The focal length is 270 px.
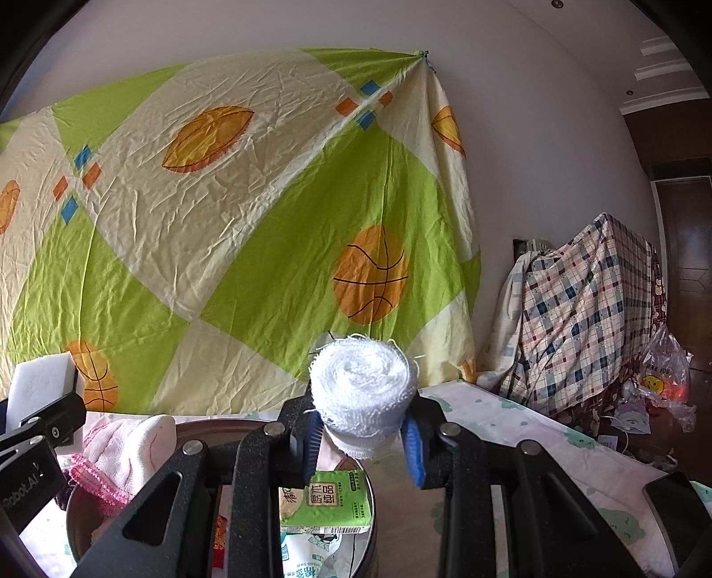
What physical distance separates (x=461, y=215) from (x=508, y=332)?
267mm

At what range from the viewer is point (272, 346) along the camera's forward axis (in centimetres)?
42.9

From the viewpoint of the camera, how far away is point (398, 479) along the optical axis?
0.26 meters

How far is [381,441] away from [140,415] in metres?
0.50

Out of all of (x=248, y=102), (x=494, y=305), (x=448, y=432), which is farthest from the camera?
(x=494, y=305)

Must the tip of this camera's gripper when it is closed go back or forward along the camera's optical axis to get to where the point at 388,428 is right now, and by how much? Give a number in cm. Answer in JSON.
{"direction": "back", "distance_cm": 4.1}

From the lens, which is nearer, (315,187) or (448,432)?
(448,432)

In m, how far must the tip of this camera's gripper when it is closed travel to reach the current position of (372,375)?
0.05

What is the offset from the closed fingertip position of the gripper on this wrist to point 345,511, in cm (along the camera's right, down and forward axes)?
(-1.1, 10.4, 1.9)

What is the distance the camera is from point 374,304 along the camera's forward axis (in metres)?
0.47

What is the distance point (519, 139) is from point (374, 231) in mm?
568

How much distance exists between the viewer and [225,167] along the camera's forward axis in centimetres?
34.7

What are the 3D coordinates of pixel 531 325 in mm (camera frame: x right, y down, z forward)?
(379, 43, 517)

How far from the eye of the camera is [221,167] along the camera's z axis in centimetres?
34.5

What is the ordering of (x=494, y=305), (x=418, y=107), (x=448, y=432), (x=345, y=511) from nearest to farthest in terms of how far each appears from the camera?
1. (x=448, y=432)
2. (x=345, y=511)
3. (x=418, y=107)
4. (x=494, y=305)

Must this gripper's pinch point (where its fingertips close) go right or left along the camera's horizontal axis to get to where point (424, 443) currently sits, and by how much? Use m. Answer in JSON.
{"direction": "right", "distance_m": 0.019}

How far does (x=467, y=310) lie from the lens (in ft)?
1.58

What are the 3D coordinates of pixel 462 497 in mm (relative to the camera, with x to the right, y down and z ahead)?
(25, 46, 50)

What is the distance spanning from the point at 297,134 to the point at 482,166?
0.42 meters

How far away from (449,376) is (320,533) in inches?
16.79

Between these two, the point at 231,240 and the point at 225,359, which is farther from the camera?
the point at 225,359

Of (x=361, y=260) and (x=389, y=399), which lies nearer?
(x=389, y=399)

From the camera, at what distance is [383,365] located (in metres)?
0.09

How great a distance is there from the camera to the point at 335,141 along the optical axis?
400 millimetres

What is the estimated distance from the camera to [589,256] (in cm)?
46.4

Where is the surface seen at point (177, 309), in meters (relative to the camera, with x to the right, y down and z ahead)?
(-0.275, 0.005, 0.349)

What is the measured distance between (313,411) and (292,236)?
1.192 feet
